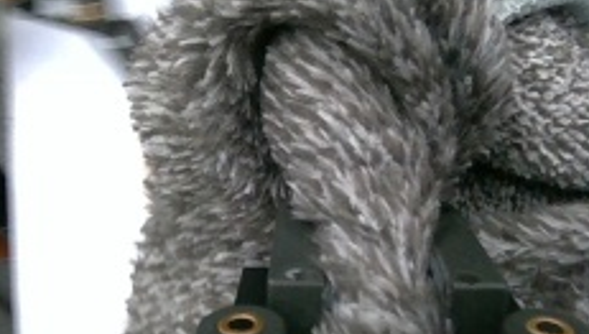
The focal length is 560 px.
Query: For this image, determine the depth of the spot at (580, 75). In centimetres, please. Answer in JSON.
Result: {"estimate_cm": 9.6}
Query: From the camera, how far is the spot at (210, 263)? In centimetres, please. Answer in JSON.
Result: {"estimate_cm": 9.6}
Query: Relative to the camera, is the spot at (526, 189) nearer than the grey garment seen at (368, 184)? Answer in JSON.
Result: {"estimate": false}
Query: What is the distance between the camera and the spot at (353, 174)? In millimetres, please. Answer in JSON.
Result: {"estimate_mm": 83}
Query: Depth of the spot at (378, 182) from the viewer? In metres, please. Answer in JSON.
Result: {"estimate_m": 0.082}
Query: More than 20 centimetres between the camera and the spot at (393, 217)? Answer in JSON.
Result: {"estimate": false}
